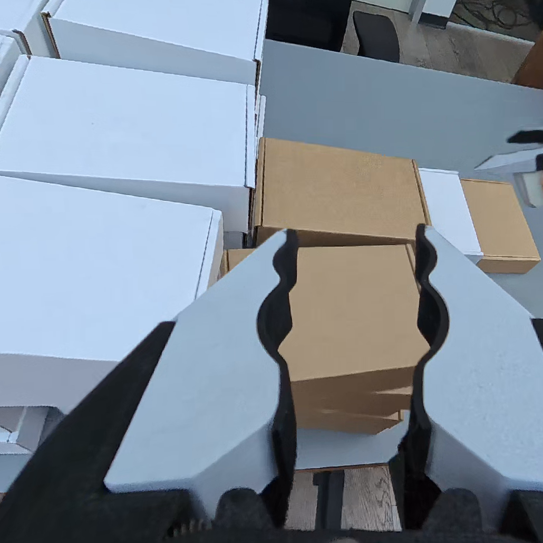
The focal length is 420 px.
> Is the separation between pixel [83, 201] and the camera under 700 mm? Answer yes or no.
Yes.
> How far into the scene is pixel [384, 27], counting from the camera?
947 mm.
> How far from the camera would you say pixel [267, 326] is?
98 mm.
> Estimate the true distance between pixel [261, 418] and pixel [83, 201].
236 mm.
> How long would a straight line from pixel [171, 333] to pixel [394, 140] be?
713 mm.
